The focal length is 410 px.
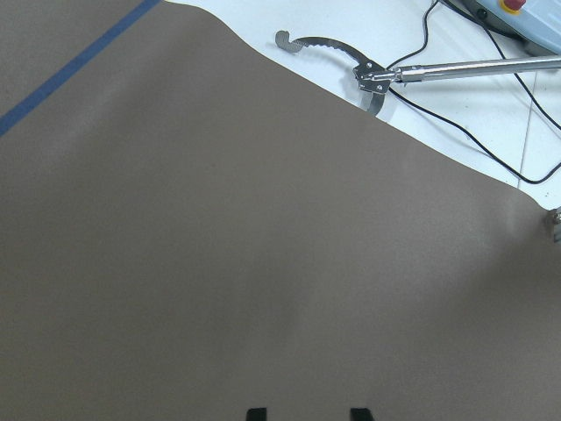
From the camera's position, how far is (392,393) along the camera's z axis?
0.23 metres

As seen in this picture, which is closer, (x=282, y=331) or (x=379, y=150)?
(x=282, y=331)

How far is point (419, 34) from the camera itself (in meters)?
0.56

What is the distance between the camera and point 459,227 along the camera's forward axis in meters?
0.30

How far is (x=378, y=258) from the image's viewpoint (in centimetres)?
27.1

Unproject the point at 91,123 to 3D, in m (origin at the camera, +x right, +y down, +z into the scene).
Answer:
(-0.123, -0.058, 0.265)

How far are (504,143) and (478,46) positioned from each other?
170 mm

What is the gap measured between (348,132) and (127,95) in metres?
0.16

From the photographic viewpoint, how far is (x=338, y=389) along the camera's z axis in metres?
0.23

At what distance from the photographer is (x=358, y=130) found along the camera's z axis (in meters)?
0.32

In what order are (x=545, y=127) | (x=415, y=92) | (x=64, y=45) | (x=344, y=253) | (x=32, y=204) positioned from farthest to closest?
(x=545, y=127) > (x=415, y=92) > (x=64, y=45) > (x=344, y=253) > (x=32, y=204)

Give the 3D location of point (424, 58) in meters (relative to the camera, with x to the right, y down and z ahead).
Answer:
(0.192, -0.206, 0.543)

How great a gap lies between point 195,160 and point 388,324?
162 millimetres

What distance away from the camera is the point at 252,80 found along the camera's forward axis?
12.53 inches

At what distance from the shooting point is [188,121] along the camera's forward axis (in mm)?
285

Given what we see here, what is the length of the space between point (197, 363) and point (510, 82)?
1.906ft

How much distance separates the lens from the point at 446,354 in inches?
9.87

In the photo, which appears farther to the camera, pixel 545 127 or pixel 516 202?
pixel 545 127

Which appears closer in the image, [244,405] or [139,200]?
[244,405]

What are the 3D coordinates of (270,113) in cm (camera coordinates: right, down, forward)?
(-0.8, -7.5, 30.7)

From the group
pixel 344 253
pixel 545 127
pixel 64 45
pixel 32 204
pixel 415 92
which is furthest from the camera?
pixel 545 127

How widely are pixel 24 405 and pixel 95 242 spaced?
8.5 cm

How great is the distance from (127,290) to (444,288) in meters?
0.20
